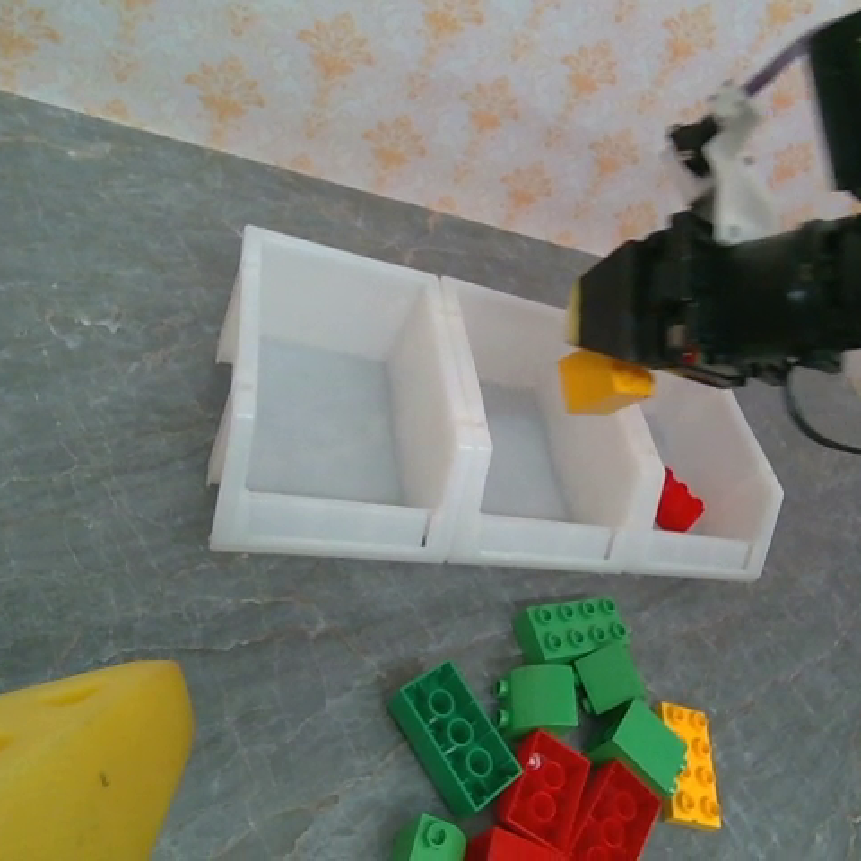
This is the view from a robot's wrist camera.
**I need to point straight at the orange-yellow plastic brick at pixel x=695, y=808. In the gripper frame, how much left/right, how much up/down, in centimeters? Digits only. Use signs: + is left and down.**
[-9.0, 27.3]

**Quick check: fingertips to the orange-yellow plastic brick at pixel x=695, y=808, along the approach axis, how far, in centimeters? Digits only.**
18.3

